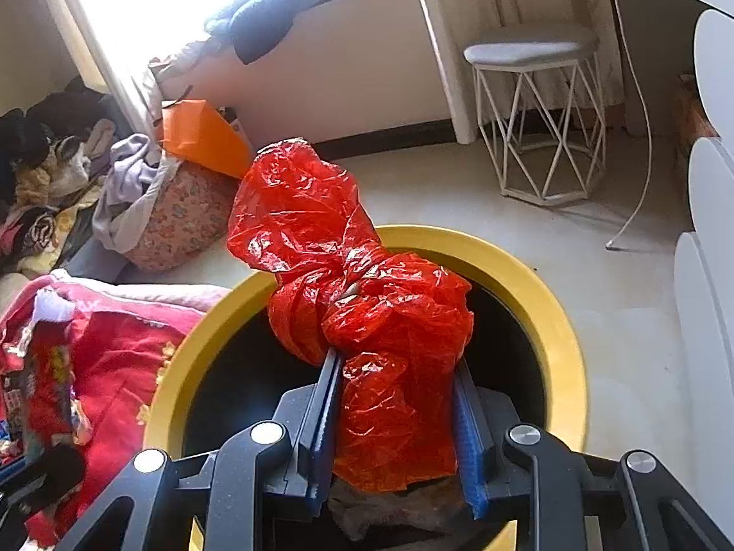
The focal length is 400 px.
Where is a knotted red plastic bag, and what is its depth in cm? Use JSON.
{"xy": [395, 313], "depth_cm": 10.5}
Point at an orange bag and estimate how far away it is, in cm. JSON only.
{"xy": [196, 133], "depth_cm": 131.9}
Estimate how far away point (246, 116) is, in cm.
154.7
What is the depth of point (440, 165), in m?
1.342
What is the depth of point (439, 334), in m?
0.106
